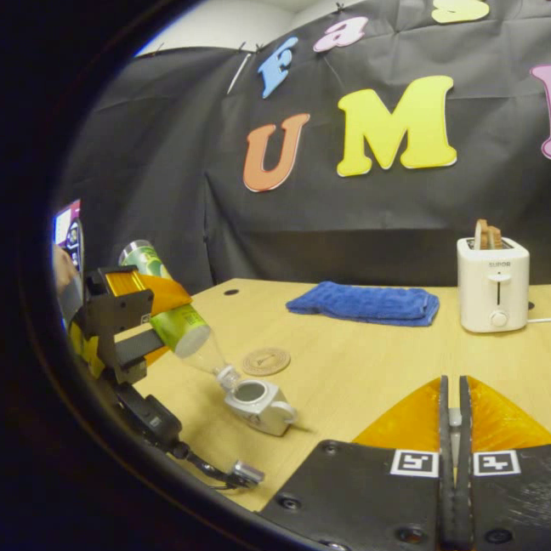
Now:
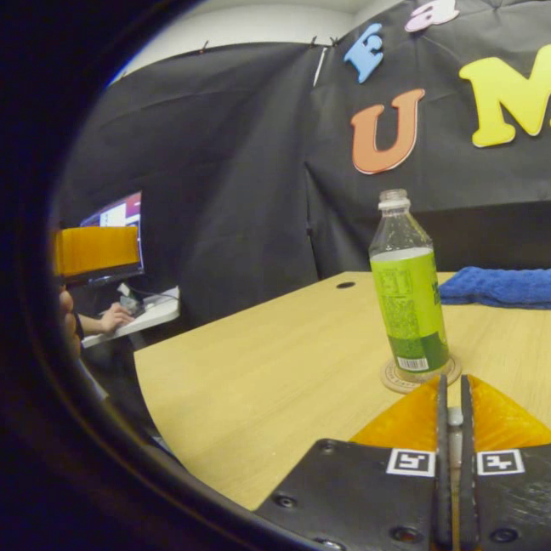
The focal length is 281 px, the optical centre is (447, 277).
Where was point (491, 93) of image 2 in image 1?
[359, 125]
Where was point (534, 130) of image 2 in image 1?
[386, 164]
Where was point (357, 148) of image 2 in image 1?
[248, 165]
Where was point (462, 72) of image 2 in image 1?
[340, 103]
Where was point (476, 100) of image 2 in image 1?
[345, 131]
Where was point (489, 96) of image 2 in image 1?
[356, 128]
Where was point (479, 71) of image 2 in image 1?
[353, 103]
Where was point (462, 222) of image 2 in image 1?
[321, 242]
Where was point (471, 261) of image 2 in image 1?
[334, 275]
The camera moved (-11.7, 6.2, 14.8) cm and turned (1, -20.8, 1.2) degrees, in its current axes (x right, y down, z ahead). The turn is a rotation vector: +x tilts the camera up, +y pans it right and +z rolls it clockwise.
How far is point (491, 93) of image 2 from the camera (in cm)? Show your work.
In image 1: (359, 125)
Lens distortion: too large to triangulate
Depth by eye ≈ 57.2 cm
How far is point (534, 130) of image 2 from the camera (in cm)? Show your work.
In image 1: (386, 164)
Lens distortion: too large to triangulate
Depth by eye ≈ 55.0 cm
